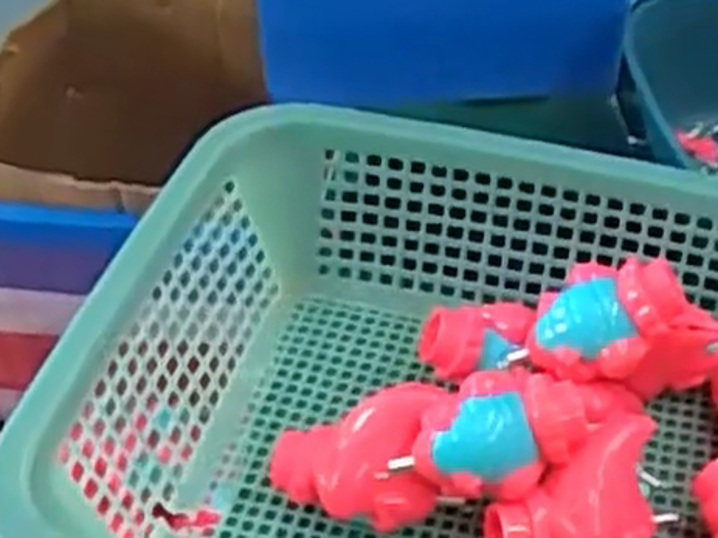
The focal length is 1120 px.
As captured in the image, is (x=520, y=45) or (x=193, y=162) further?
(x=520, y=45)

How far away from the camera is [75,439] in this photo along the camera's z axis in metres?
0.429

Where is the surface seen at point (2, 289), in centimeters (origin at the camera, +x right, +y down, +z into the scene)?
(-32.8, 1.9, 110.4)

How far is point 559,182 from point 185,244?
17.2cm

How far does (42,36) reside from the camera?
4.389 ft

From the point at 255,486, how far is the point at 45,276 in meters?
0.642

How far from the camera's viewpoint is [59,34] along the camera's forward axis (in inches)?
52.16

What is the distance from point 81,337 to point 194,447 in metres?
0.092

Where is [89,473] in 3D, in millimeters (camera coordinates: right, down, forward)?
(-99, 77, 435)

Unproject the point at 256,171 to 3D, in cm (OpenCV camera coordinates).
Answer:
(-4.6, -4.6, 53.8)

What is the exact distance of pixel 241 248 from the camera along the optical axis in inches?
21.21

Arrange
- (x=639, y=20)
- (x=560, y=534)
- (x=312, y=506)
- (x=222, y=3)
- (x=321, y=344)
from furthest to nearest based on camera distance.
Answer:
(x=222, y=3) > (x=639, y=20) > (x=321, y=344) > (x=312, y=506) > (x=560, y=534)

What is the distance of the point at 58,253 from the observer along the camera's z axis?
42.04 inches

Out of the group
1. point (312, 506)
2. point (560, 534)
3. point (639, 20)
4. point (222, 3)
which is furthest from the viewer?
point (222, 3)

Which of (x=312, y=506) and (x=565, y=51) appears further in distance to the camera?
(x=565, y=51)

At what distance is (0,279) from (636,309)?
0.785 metres

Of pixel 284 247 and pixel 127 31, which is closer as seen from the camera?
pixel 284 247

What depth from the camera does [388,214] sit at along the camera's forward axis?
55.6 centimetres

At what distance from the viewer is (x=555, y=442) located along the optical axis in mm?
434

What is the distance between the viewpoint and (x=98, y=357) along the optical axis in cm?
44.6

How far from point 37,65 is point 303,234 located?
0.865 metres

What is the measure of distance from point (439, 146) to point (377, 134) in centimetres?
3.0

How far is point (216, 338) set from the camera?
523 mm
